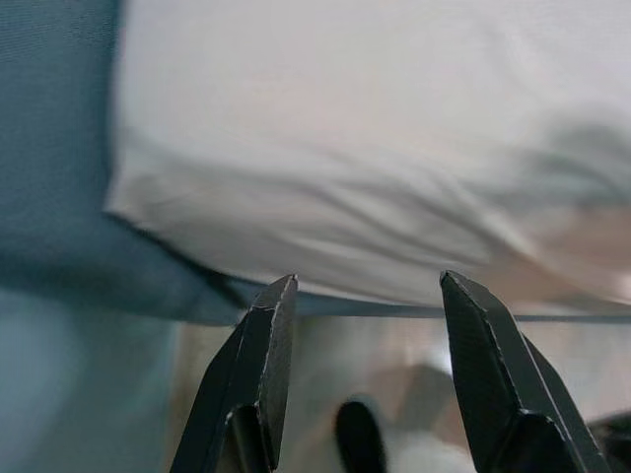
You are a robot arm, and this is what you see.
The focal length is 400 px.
distance from camera to the point at x=246, y=87 in cm? Answer in a sentence.
Answer:
I'd say 22 cm.
Farther one, the point at x=446, y=76 or the point at x=402, y=359? Answer in a sentence.
Answer:
The point at x=402, y=359 is deeper.
Give the depth of the point at x=191, y=50 relative to the camera. Measure in cm. Answer in a sentence.
Answer:
I'd estimate 23 cm.
From where the camera sits, does the point at x=542, y=179 lie nearer than the point at x=23, y=139?
Answer:
No.
